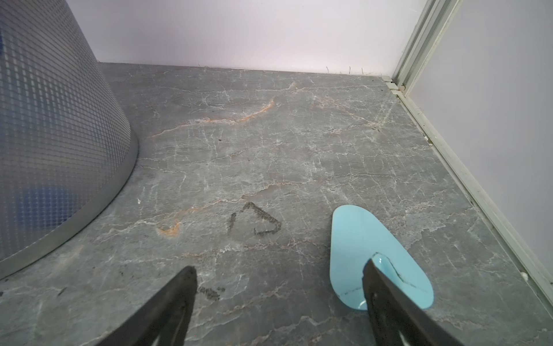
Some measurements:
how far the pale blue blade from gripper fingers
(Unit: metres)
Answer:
approx. 0.096 metres
